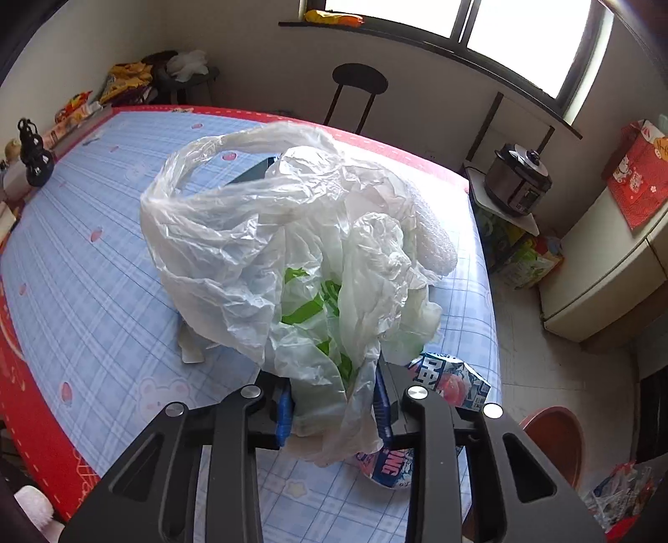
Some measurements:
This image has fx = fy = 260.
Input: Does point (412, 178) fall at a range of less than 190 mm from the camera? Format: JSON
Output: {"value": false}
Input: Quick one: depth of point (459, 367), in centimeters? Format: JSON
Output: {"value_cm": 19.1}
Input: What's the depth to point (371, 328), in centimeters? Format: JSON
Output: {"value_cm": 8.6}
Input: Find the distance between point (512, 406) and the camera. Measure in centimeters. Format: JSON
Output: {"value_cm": 89.1}
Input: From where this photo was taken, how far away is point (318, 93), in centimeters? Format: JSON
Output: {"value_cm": 102.8}
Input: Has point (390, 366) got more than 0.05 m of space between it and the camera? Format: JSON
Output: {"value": true}
